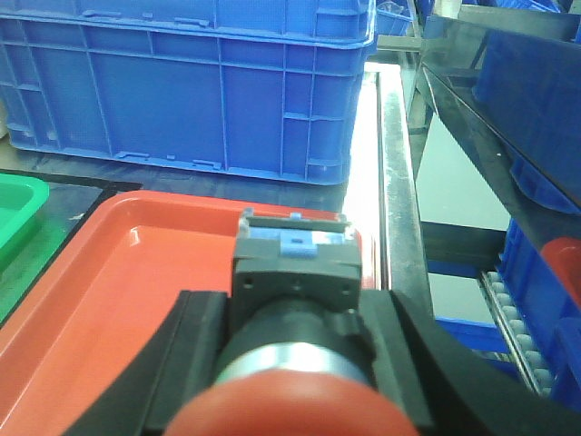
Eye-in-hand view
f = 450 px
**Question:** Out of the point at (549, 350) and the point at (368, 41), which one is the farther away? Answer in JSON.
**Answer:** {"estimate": "point at (549, 350)"}

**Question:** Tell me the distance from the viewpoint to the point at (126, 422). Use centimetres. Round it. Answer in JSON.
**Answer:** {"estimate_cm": 7}

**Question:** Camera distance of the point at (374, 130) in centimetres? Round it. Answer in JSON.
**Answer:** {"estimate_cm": 62}

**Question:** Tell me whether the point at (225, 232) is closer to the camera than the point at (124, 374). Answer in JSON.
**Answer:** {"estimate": false}

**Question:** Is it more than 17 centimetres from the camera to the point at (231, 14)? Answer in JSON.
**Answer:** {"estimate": true}

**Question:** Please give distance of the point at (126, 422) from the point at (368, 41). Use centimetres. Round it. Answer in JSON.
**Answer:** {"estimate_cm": 41}

